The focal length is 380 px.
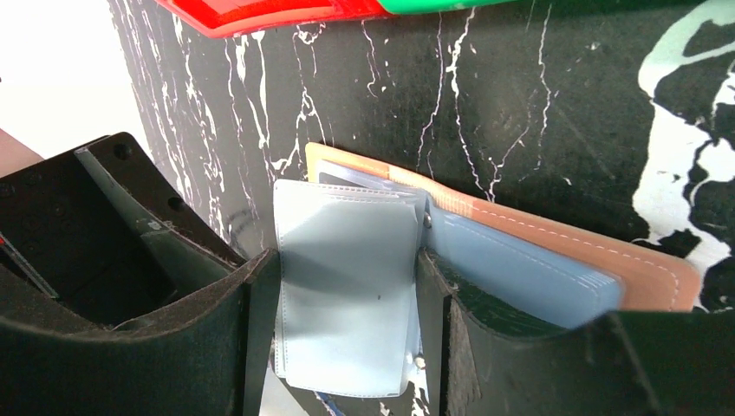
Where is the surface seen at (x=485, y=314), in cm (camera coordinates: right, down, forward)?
(2.5, 2.2, 8.0)

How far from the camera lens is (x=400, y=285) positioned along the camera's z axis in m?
0.145

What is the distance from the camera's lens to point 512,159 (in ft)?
0.367

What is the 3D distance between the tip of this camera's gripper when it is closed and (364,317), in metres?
0.026

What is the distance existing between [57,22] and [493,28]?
21.59 inches

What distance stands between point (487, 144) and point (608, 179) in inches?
1.38

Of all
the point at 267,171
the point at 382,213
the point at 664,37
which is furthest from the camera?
the point at 267,171

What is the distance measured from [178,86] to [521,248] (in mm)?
332

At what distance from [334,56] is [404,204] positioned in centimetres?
7.3

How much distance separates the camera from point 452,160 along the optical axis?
0.129 m

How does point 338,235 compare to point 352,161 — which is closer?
point 338,235

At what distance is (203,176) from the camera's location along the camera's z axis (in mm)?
367

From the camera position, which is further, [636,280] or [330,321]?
[330,321]

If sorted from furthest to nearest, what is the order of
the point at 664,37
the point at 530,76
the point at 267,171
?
the point at 267,171 > the point at 530,76 > the point at 664,37

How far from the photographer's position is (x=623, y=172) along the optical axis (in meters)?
0.090

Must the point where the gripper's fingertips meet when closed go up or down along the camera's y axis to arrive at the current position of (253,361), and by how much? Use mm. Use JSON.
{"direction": "down", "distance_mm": 25}

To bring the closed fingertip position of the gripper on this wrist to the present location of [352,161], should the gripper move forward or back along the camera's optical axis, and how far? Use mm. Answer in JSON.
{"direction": "forward", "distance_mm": 20}

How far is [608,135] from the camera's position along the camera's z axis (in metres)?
0.091

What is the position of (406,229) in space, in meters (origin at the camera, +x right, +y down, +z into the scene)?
(0.014, 0.006, 0.137)

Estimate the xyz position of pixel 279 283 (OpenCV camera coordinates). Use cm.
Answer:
(-3.3, 2.7, 14.1)

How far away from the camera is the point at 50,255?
0.487 feet

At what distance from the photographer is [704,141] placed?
77 mm

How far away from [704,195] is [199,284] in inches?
7.17

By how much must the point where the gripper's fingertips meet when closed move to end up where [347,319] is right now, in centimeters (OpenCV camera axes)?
(0.0, 2.6, 0.3)

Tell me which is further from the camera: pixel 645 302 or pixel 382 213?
pixel 382 213

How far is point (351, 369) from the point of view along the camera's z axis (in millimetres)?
161

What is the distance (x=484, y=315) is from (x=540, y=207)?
0.046 m
